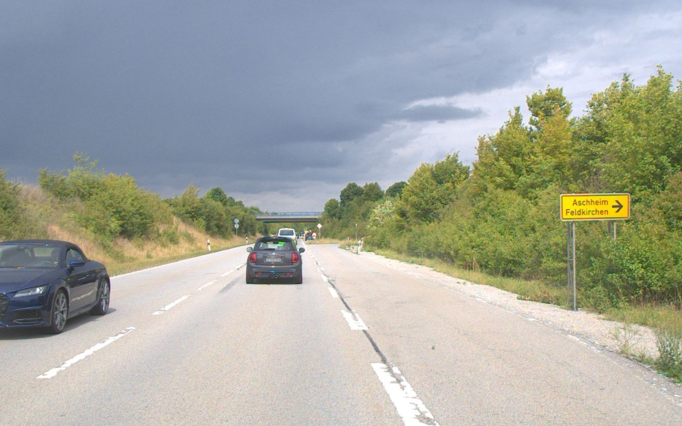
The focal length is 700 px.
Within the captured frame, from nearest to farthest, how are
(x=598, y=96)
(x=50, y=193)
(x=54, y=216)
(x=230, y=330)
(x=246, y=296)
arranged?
1. (x=230, y=330)
2. (x=246, y=296)
3. (x=598, y=96)
4. (x=54, y=216)
5. (x=50, y=193)

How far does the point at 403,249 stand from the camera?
5352cm

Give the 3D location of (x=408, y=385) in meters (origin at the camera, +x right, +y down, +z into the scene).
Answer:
(0.69, 1.69, 7.18)

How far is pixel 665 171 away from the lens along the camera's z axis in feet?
66.2

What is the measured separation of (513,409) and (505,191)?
31.5 meters

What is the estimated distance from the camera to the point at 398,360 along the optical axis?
863cm

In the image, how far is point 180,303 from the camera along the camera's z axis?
15844 mm

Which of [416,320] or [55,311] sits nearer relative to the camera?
[55,311]

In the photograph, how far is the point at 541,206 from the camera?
27998 millimetres

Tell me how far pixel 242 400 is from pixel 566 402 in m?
3.02

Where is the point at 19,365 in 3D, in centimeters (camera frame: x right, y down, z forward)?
(-379, 172, 827)

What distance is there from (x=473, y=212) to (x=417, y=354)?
26676 millimetres

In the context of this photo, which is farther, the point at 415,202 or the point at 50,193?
the point at 415,202

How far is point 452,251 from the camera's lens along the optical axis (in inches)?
1457

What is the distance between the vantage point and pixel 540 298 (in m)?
18.8

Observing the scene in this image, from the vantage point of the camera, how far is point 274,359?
28.7ft

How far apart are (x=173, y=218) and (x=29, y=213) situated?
37.0 m

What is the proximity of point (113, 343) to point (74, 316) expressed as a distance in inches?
75.1

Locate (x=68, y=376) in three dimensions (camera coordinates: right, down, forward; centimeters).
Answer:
(-300, 172, 772)

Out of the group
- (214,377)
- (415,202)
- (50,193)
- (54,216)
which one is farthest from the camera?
(415,202)

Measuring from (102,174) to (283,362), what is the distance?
153ft

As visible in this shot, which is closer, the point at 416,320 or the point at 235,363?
the point at 235,363

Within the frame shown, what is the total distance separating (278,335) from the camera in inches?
425
